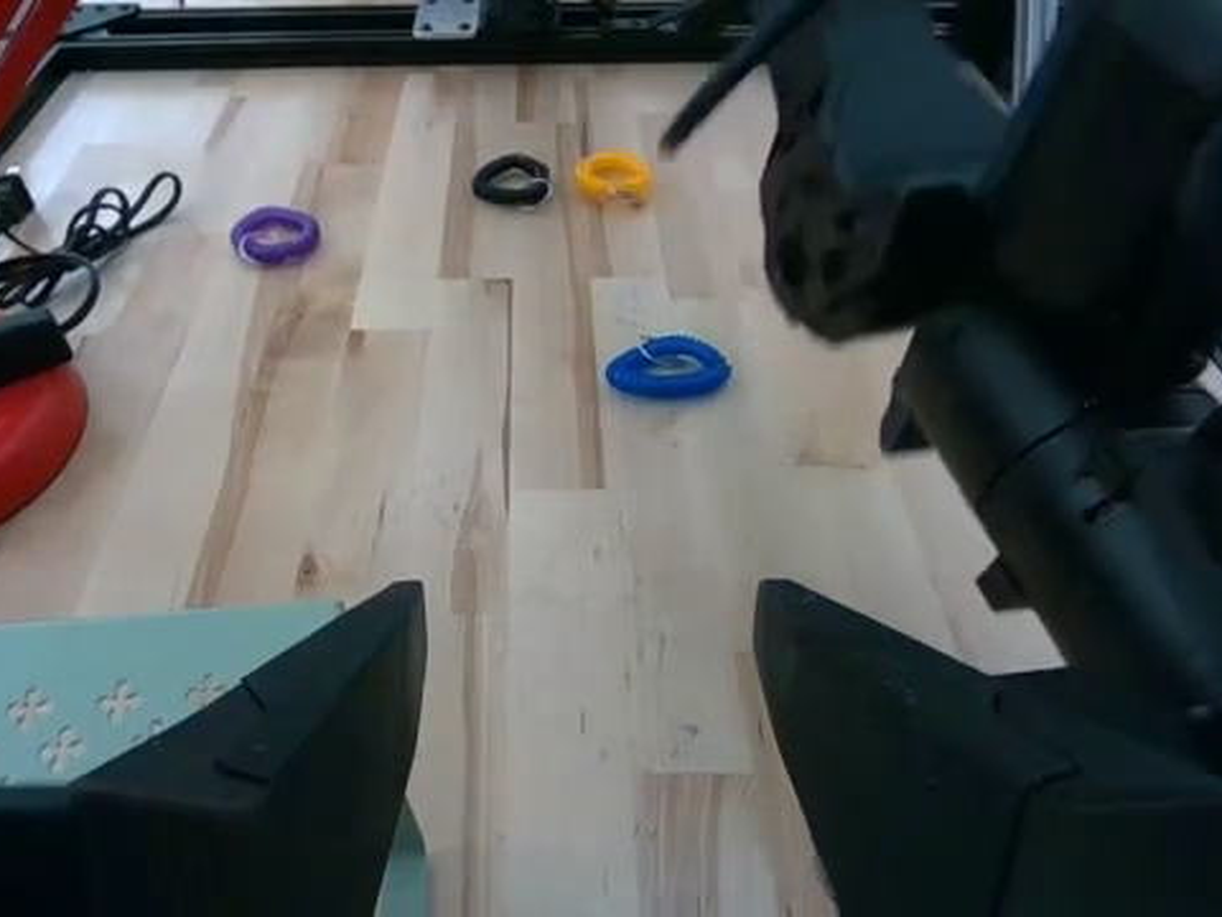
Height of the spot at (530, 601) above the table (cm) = 0
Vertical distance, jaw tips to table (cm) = 19
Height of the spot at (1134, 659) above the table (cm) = 14
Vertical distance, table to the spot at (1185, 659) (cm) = 15
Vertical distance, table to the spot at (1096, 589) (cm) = 14
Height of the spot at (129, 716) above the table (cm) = 15
